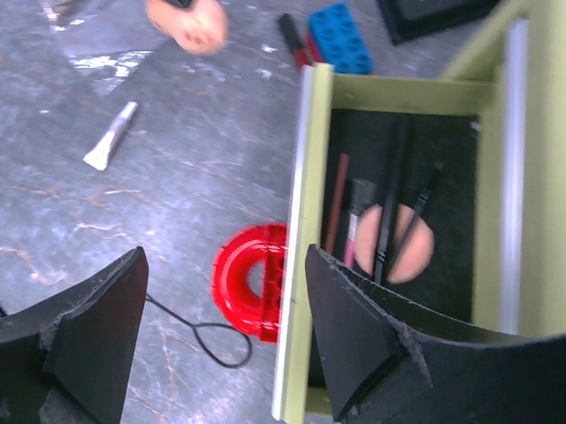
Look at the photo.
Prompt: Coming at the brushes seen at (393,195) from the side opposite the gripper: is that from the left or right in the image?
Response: Right

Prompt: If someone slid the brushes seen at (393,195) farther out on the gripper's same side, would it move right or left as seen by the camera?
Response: Right

